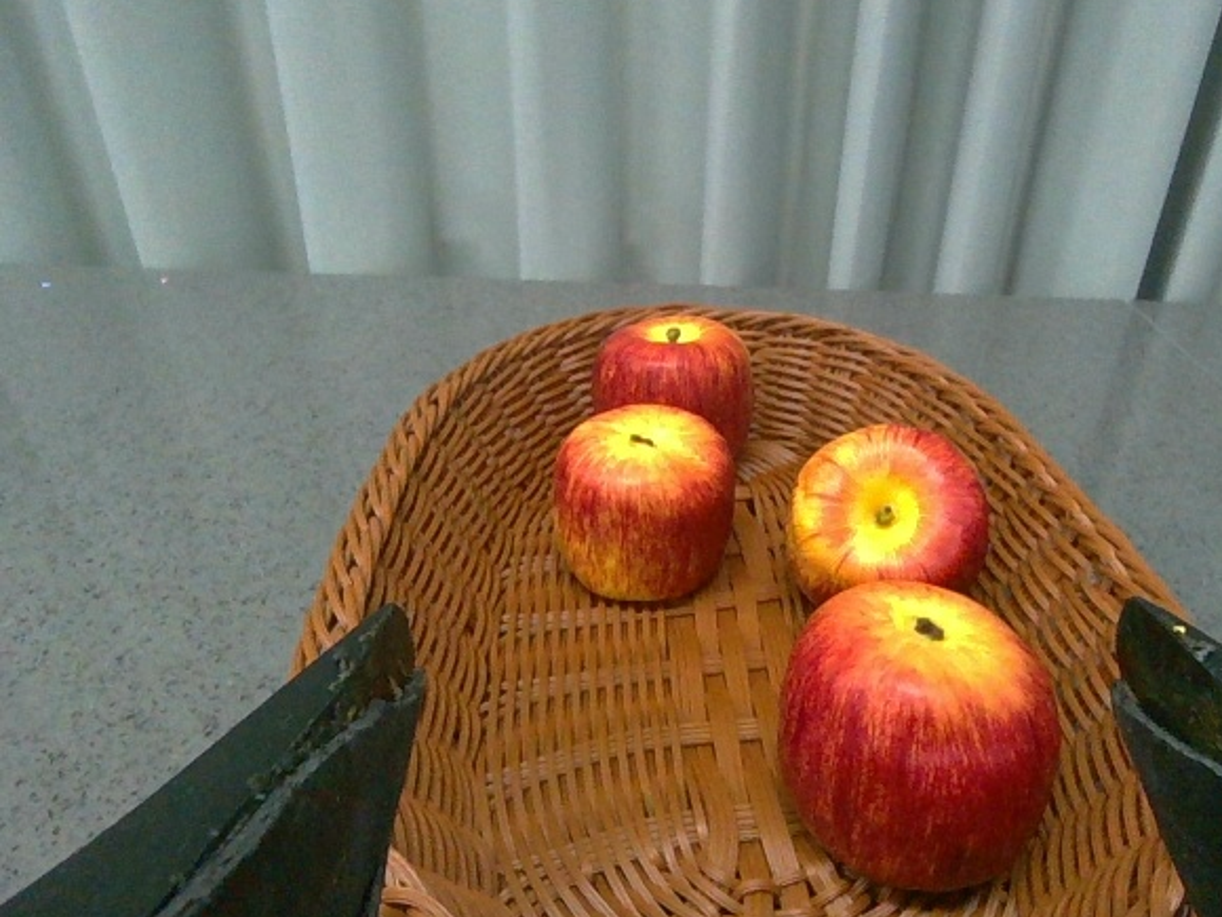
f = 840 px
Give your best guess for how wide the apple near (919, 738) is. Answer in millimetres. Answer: Somewhere near 66 millimetres.
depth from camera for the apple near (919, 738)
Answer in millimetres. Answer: Estimated at 187 millimetres.
